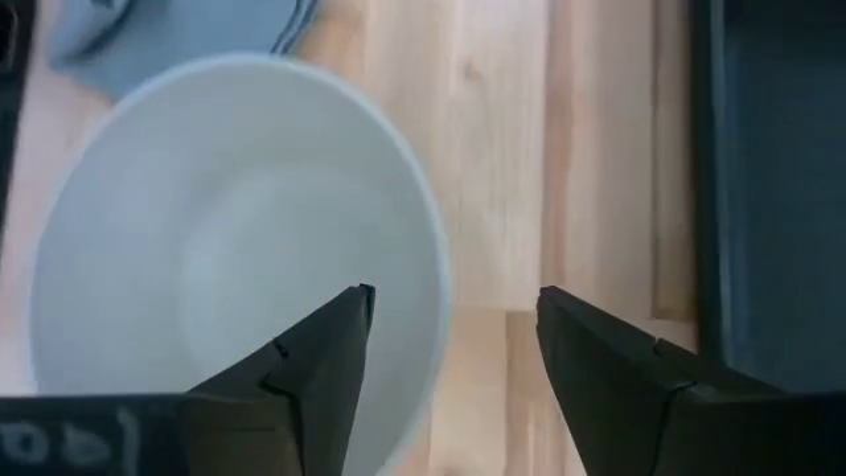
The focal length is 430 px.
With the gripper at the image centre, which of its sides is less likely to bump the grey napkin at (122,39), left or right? Right
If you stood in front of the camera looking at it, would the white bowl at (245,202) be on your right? Yes
